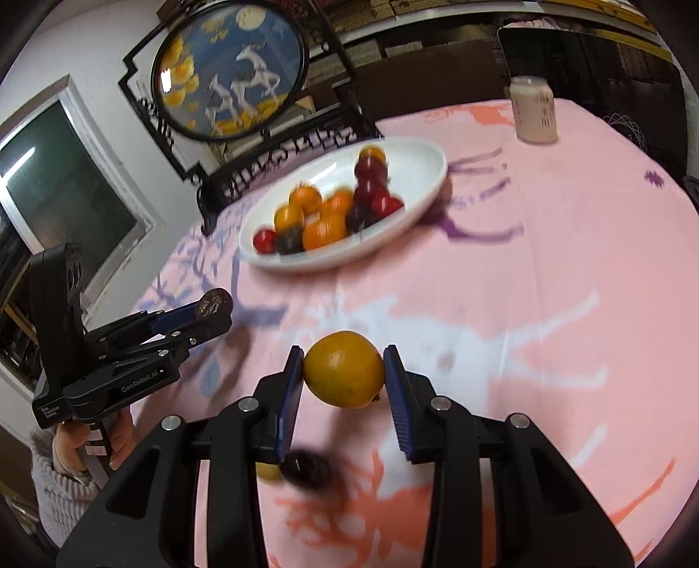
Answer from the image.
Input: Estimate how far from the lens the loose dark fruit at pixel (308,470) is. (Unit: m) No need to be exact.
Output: 0.11
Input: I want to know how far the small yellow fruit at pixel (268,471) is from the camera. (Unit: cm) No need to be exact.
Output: 13
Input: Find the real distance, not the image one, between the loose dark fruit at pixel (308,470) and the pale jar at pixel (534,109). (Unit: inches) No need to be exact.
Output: 17
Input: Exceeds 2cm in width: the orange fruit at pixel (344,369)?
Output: yes
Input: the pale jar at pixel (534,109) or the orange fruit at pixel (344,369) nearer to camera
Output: orange fruit
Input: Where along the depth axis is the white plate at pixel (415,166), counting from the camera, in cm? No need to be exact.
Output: 29
